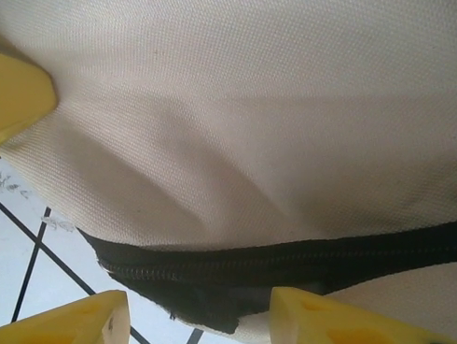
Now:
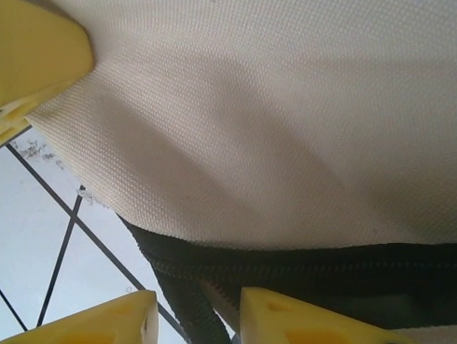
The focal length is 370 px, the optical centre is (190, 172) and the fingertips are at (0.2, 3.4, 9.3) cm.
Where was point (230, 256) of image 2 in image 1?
[181, 257]
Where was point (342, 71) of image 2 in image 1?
[259, 106]
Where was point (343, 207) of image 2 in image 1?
[267, 216]
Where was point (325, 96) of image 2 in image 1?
[246, 128]
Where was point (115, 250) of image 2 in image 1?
[79, 271]
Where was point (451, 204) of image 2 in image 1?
[350, 208]
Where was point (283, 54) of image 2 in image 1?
[213, 93]
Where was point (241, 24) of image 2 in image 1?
[179, 70]
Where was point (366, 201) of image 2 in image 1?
[284, 209]
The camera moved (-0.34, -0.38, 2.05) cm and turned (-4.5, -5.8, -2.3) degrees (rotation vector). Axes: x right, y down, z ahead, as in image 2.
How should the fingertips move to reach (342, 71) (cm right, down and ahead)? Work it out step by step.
In image 1: (259, 106)
Lens distortion: small
With the camera's turn undone = (259, 106) rotated by (4.5, 5.8, 2.3) degrees = (304, 77)
Disparity in x = 304 - 342 = -38 px
Pixels from centre = 304 - 190 = 114 px
Depth = (focal length * move right - pixels from centre * move ahead) / disparity = (370 * (-0.34) - 114 * 2.05) / (-38) = (-125.8 - 233.7) / (-38) = -359.5 / (-38) = 9.5 cm
Right of the camera = (x - centre x) * depth / focal length = (342 - 190) * 9.5 / 370 = 3.9 cm
Down from the camera = (y - centre y) * depth / focal length = (71 - 172) * 9.5 / 370 = -2.6 cm
From the fingertips = (right, down, depth) - fingertips = (3.9, -2.6, 9.5) - (0.2, 3.4, 9.3) = (3.7, -6.0, 0.2) cm
Would the fingertips close on that exact spot? no
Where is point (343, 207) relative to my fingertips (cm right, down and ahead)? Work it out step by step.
In image 1: (267, 216)
Lens distortion: small
With the camera's turn undone = (267, 216) rotated by (4.5, 5.8, 2.3) degrees = (305, 191)
Disparity in x = 305 - 343 = -38 px
Pixels from centre = 305 - 190 = 115 px
Depth = (focal length * move right - pixels from centre * move ahead) / disparity = (370 * (-0.34) - 115 * 2.05) / (-38) = (-125.8 - 235.75) / (-38) = -361.55 / (-38) = 9.5 cm
Right of the camera = (x - centre x) * depth / focal length = (343 - 190) * 9.5 / 370 = 3.9 cm
Down from the camera = (y - centre y) * depth / focal length = (207 - 172) * 9.5 / 370 = 0.9 cm
From the fingertips = (right, down, depth) - fingertips = (3.9, 0.9, 9.5) - (0.2, 3.4, 9.3) = (3.7, -2.5, 0.2) cm
Would the fingertips close on that exact spot? no
